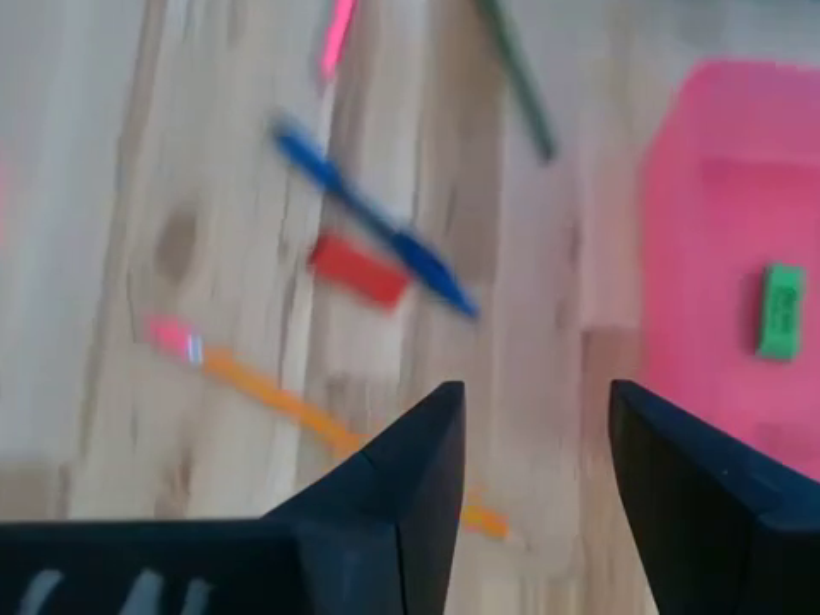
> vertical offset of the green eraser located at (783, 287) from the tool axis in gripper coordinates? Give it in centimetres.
The TCP, moving up or down in the end effector's frame to center on the green eraser located at (783, 287), needs to go 3.5 cm down.
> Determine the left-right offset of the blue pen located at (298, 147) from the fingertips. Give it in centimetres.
10.9 cm left to line up with the blue pen located at (298, 147).
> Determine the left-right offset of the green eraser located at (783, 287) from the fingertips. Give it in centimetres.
14.1 cm right to line up with the green eraser located at (783, 287).
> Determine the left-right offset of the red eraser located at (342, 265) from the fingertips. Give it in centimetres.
8.3 cm left to line up with the red eraser located at (342, 265).
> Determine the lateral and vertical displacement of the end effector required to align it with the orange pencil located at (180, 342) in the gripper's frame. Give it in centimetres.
The alignment correction needed for the orange pencil located at (180, 342) in gripper coordinates is 15.4 cm left and 4.7 cm down.
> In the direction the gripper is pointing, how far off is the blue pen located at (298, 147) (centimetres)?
The blue pen located at (298, 147): 19.3 cm.
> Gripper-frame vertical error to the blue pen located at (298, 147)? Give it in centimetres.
The up/down offset of the blue pen located at (298, 147) from the tool axis, in the end effector's frame, is 3.4 cm up.
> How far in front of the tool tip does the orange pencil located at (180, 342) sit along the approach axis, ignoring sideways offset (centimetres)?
About 13.5 cm.
